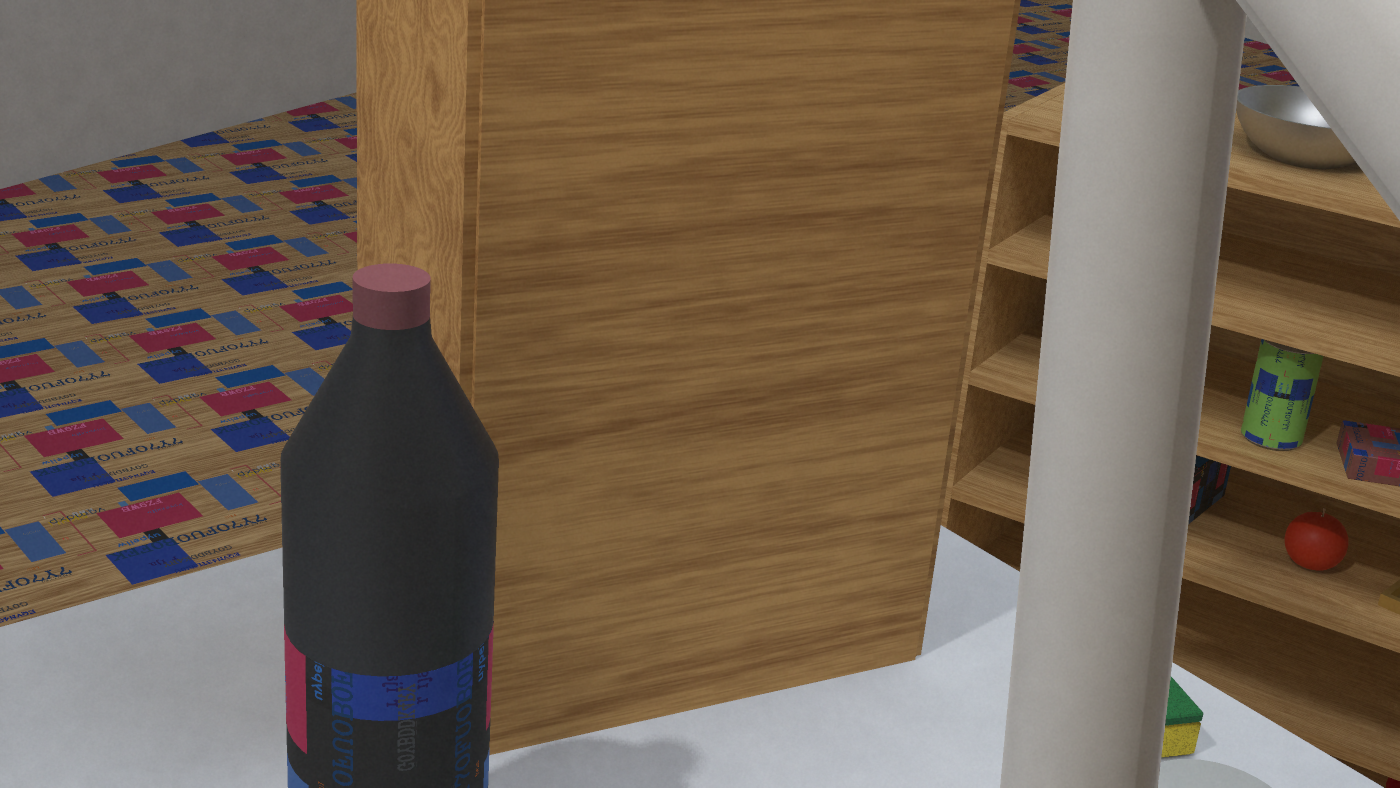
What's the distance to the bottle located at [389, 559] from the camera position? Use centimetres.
About 70.6 cm

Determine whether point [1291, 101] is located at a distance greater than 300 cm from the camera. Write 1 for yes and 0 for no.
0

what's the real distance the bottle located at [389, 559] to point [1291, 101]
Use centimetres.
About 151.9 cm

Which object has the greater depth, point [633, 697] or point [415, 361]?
Point [633, 697]

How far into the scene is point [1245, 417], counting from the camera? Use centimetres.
About 196.7 cm

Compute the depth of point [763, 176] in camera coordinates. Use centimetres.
About 86.8 cm

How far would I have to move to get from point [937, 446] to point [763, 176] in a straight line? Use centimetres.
About 20.8 cm

